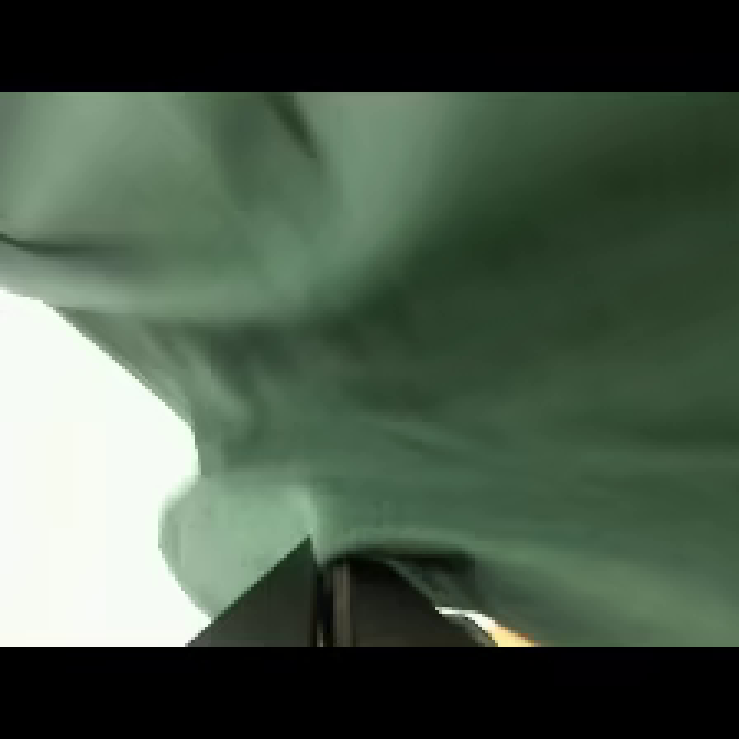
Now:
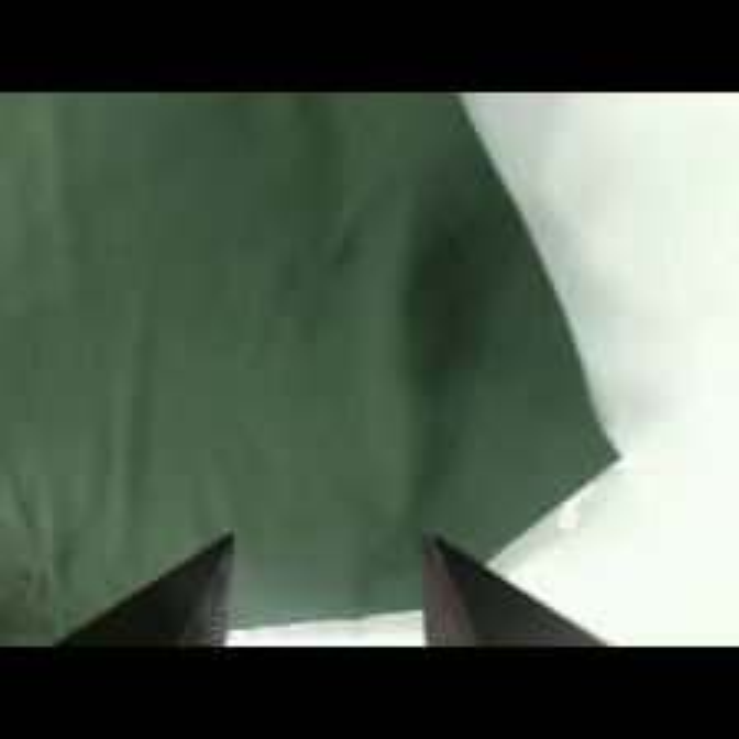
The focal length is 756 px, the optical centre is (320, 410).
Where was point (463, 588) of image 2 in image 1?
on the gripper
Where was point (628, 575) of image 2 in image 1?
out of view
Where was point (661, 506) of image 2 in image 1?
out of view
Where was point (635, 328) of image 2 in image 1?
out of view
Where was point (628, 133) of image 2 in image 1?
out of view
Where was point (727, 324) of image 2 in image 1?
out of view
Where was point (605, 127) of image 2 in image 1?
out of view
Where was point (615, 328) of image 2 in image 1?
out of view
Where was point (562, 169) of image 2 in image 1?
out of view
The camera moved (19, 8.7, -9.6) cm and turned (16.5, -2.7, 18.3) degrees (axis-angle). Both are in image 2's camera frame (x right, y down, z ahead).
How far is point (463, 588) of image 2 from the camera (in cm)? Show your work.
Match in image 1: it moves with the camera, so can't triangulate
Estimated depth ≈ 15.9 cm
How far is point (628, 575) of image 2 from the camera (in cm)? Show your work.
Match in image 1: out of view, so can't triangulate
Estimated depth ≈ 22.3 cm
